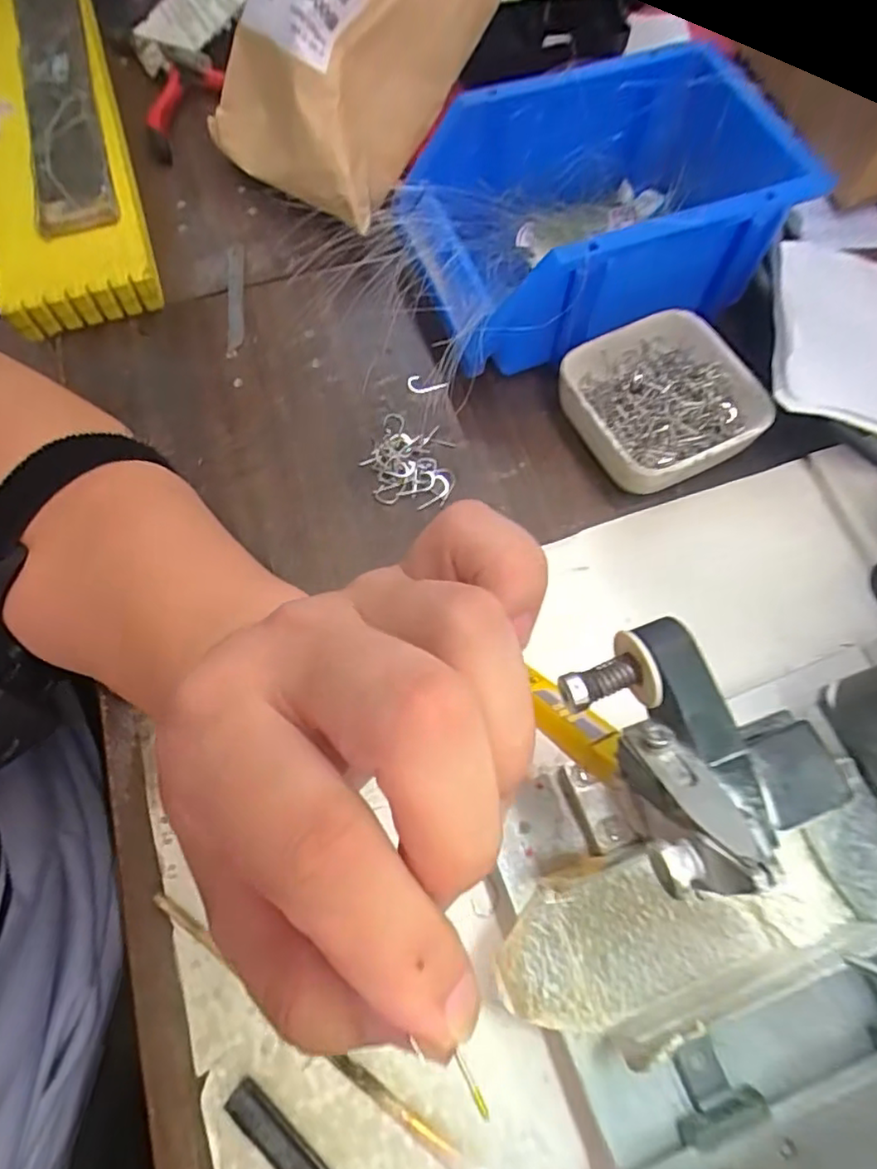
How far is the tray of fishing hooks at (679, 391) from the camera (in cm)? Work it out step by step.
Edges: (585, 445), (736, 354)
True span ~ 8.8 cm
Apparent span = sqrt((736 - 585)**2 + (445 - 354)**2) = 176 px
Focal length ~ 630 px
Depth = focal length * true span / apparent span = 630 * 8.8 / 176 = 31.5 cm
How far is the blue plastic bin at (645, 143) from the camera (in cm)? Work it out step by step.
Edges: (414, 262), (808, 148)
True span ~ 21.4 cm
Apparent span = sqrt((808 - 414)**2 + (262 - 148)**2) = 410 px
Depth = focal length * true span / apparent span = 630 * 21.4 / 410 = 32.9 cm
